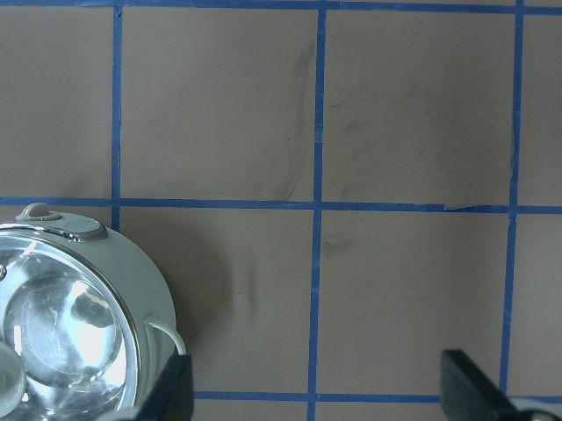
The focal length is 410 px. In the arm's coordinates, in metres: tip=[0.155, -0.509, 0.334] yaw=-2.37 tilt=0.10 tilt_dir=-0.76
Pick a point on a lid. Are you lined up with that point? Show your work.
Lid: at (63, 320)
Spot straight below the gripper: (295, 260)
Offset right in the image ~ -0.258 m
Offset up in the image ~ -0.057 m
Image right, in the arm's axes = (cos(yaw), sin(yaw)) = (cos(-2.37), sin(-2.37)) = (-0.717, -0.697)
Image up, in the arm's axes = (-sin(yaw), cos(yaw)) = (0.697, -0.717)
Move = offset right * image right + offset up * image up = -0.258 * (-0.717, -0.697) + (-0.057) * (0.697, -0.717) = (0.145, 0.221) m
New position = tip + move = (0.155, -0.509) + (0.145, 0.221) = (0.300, -0.288) m
Length of the move = sqrt(0.145**2 + 0.221**2) = 0.264 m
Lined up (within 0.02 m)? 0.264 >= 0.02, so no
